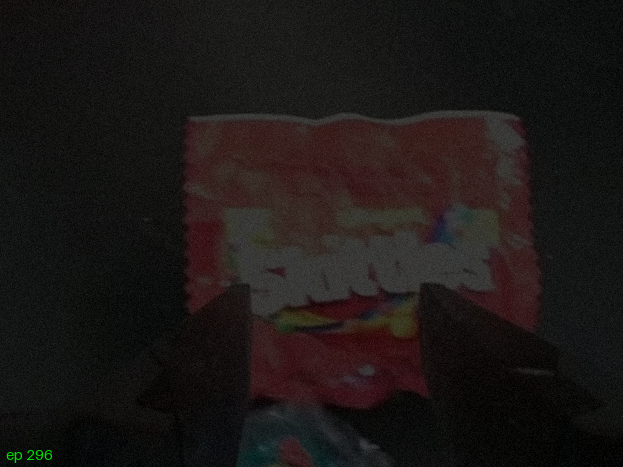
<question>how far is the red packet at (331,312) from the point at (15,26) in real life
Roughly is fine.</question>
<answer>11 centimeters</answer>
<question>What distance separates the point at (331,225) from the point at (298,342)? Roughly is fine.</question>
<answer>3 centimeters</answer>
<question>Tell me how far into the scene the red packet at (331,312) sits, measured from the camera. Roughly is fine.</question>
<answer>12 centimeters</answer>
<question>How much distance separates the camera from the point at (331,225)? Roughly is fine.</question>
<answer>13 centimeters</answer>
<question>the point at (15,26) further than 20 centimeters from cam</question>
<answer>No</answer>
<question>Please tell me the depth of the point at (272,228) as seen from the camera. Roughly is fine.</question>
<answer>13 centimeters</answer>
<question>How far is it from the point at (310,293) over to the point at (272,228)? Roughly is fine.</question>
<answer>2 centimeters</answer>
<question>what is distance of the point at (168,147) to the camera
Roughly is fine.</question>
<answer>13 centimeters</answer>
